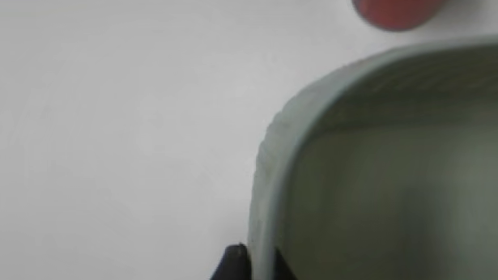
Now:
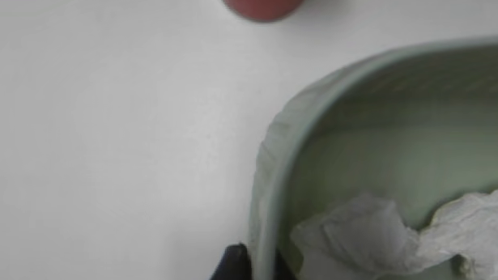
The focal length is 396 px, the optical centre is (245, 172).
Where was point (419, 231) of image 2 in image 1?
out of view
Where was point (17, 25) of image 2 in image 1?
[169, 33]
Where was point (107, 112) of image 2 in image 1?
[243, 113]
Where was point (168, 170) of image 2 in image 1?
hidden
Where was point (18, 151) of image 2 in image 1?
[165, 144]
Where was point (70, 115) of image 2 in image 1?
[210, 114]
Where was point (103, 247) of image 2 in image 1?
[233, 232]
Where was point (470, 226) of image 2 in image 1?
out of view
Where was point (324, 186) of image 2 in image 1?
[460, 190]
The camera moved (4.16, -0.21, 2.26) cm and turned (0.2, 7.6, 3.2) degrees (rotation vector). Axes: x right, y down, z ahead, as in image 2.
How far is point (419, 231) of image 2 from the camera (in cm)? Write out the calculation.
In image 1: out of view, so can't triangulate
Estimated depth ≈ 19.2 cm
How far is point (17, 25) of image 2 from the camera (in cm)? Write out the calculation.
In image 1: (169, 33)
Lens distortion: small
Corrected for the turn = (169, 33) rotated by (-0.2, -7.6, -3.2) degrees = (105, 36)
Parallax in x = 105 − 17 = 88 px
Pixels from centre = 105 − 245 = -140 px
Depth = (focal length × move right − pixels from centre × move ahead) / parallax = (396 × 4.16 − (-140) × 2.26) / 88 = (1647.36 − (-316.4)) / 88 = 1963.76 / 88 = 22.3 cm
